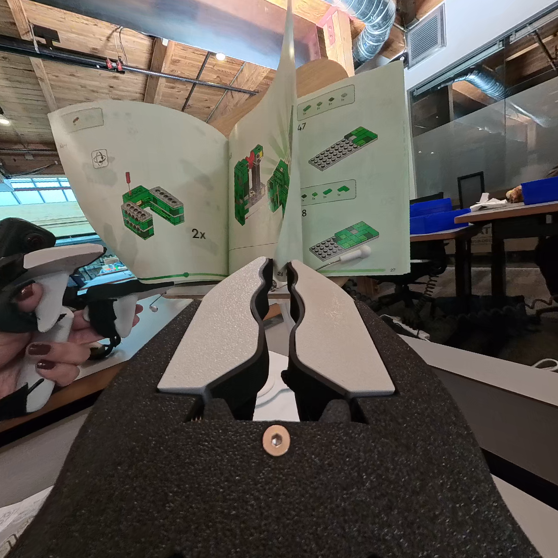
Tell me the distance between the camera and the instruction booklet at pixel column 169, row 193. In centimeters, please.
24 cm
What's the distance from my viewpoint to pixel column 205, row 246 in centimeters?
26 cm
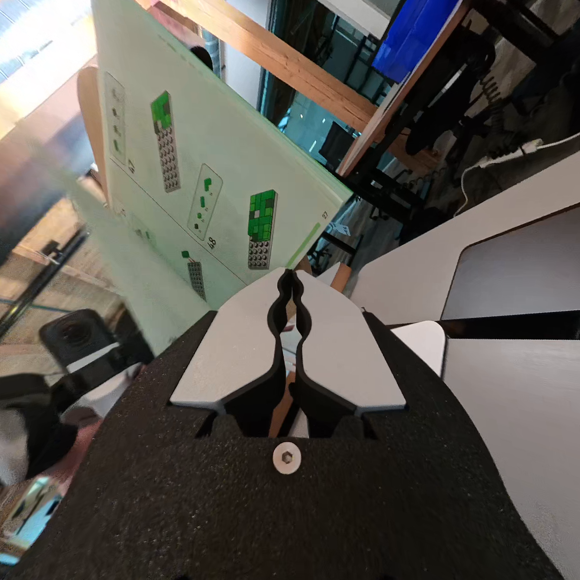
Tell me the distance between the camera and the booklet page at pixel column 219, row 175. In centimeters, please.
15 cm
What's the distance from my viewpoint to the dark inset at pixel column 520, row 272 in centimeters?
20 cm
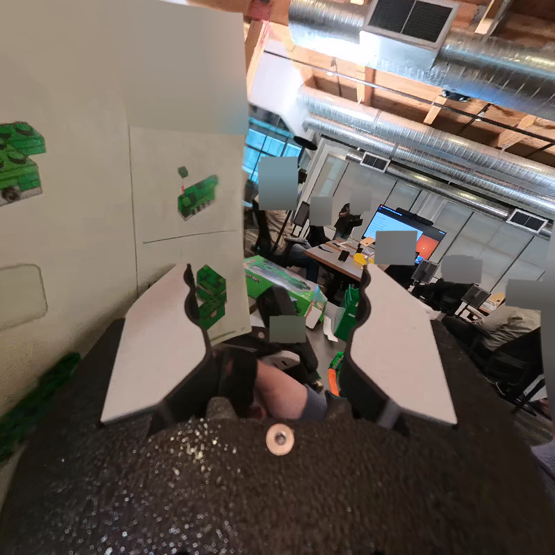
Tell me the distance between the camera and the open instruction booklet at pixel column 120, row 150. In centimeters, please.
9 cm
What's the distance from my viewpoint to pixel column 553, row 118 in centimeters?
209 cm
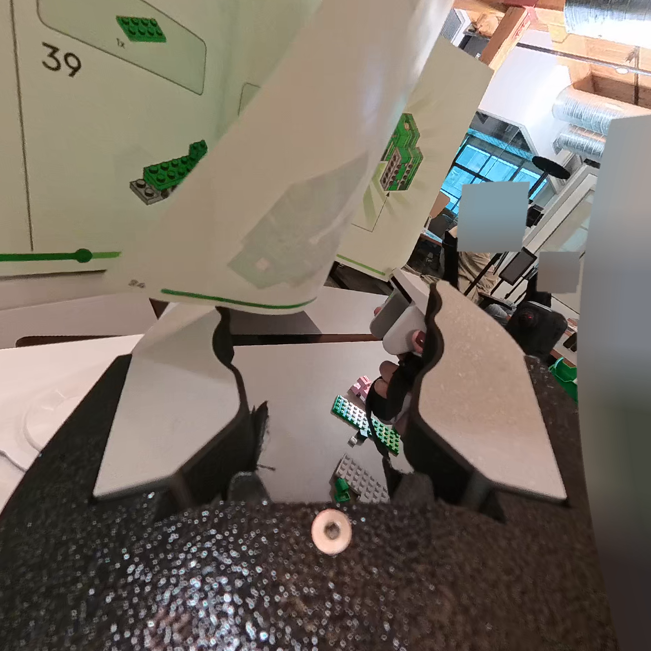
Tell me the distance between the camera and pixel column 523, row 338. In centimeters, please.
31 cm
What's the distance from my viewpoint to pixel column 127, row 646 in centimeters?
4 cm
